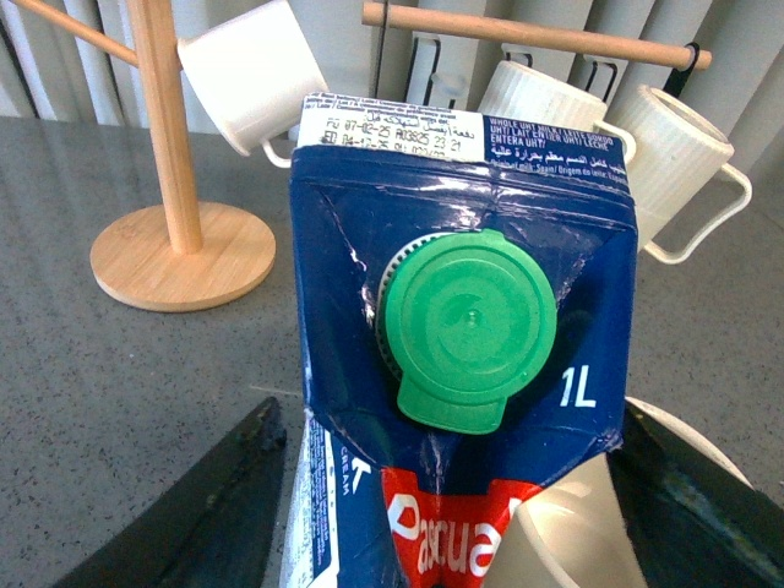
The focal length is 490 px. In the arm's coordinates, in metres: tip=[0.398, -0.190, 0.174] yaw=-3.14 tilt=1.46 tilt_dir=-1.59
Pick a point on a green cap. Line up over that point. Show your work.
Green cap: at (469, 300)
Spot straight below the gripper: (435, 404)
Offset right in the image ≈ -0.002 m
Offset up in the image ≈ -0.006 m (measured parallel to the ground, though from here the point appears above the landing spot)
Image right, in the arm's axes = (cos(yaw), sin(yaw)) = (cos(-3.14), sin(-3.14)) = (-1.000, -0.002)
Image up, in the arm's axes = (-sin(yaw), cos(yaw)) = (0.002, -1.000)
Move = offset right · image right + offset up · image up = -0.002 · (-1.000, -0.002) + (-0.006) · (0.002, -1.000) = (0.002, 0.006) m
Goal = tip + move = (0.398, -0.190) + (0.002, 0.006) = (0.400, -0.184) m
Distance to move = √(0.002² + 0.006²) = 0.006 m
Already lined up (within 0.02 m)? 0.006 < 0.02, so yes
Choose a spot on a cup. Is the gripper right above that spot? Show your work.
Cup: at (251, 67)
Spot straight below the gripper: (435, 404)
Offset right in the image ≈ -0.089 m
Offset up in the image ≈ 0.221 m
Image right, in the arm's axes = (cos(yaw), sin(yaw)) = (cos(-3.14), sin(-3.14)) = (-1.000, -0.002)
Image up, in the arm's axes = (-sin(yaw), cos(yaw)) = (0.002, -1.000)
Move = offset right · image right + offset up · image up = -0.089 · (-1.000, -0.002) + 0.221 · (0.002, -1.000) = (0.089, -0.221) m
Goal = tip + move = (0.398, -0.190) + (0.089, -0.221) = (0.487, -0.411) m
Distance to move = √(0.089² + (-0.221)²) = 0.238 m
Lined up (within 0.02 m)? 0.238 ≥ 0.02, so no
